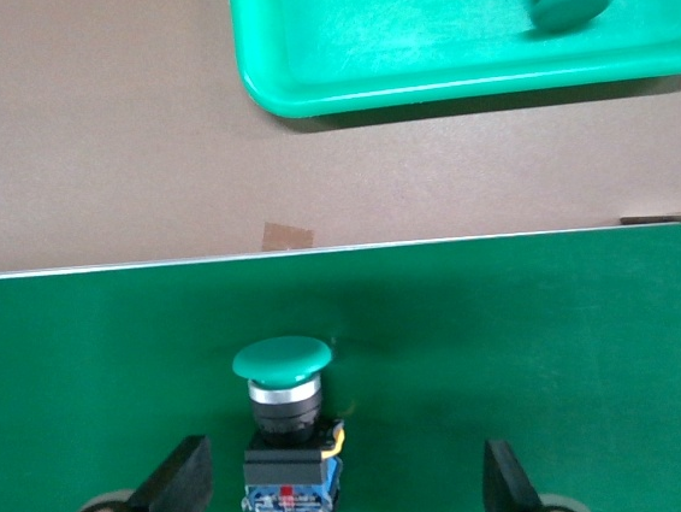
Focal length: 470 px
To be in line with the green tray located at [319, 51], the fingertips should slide 0.023 m left.
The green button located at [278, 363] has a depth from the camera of 0.181 m.
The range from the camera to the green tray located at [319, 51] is 0.255 m.
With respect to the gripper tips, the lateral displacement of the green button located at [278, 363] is 0.029 m left.
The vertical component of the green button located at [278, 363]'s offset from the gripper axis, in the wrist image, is 0.026 m up.
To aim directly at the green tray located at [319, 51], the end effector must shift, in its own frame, up.
